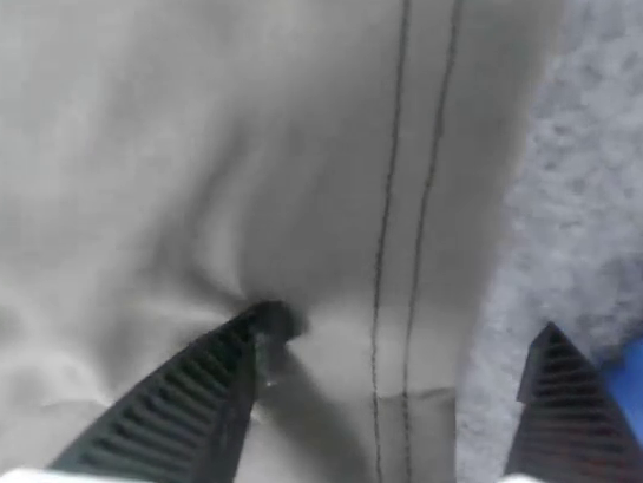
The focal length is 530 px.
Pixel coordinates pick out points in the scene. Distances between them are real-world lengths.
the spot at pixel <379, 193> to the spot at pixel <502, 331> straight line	4.5 centimeters
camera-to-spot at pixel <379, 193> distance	10.5 centimeters
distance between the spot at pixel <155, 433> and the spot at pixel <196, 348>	2.2 centimeters
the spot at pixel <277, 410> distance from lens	13.3 centimeters
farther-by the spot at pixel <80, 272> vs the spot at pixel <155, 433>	2.8 centimeters
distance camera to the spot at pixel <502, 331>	12.1 centimeters
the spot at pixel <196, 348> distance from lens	10.7 centimeters
